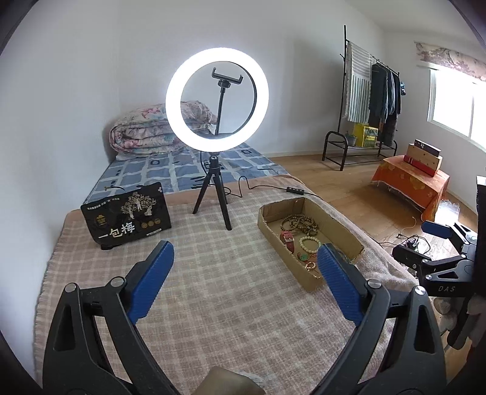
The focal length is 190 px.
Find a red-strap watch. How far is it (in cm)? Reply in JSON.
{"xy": [285, 236], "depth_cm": 40.7}
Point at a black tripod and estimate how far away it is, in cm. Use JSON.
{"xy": [225, 83], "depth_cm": 36.3}
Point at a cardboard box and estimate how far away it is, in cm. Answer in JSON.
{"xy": [333, 232], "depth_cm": 45.7}
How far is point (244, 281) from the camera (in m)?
0.364
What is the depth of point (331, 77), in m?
1.821
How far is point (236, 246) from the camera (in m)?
0.455
